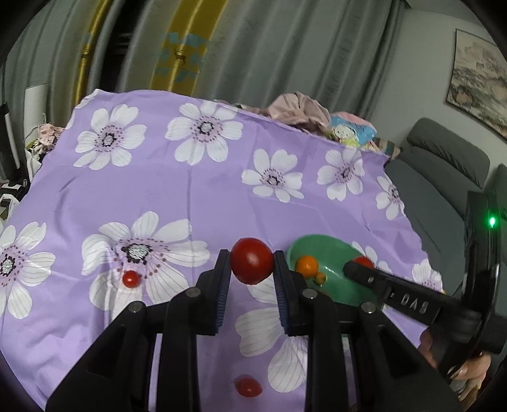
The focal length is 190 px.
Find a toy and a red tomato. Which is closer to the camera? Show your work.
Toy: at (352, 130), depth: about 68.8 cm
Red tomato: at (251, 260), depth: about 11.1 cm
Comparison: 11.1 < 68.8
Answer: red tomato
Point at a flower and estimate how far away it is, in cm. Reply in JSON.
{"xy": [163, 280], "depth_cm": 26.4}
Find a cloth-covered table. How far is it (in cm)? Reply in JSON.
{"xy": [158, 190], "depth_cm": 43.7}
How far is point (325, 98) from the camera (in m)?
1.094
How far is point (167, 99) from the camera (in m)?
0.519
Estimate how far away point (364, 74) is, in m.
1.039
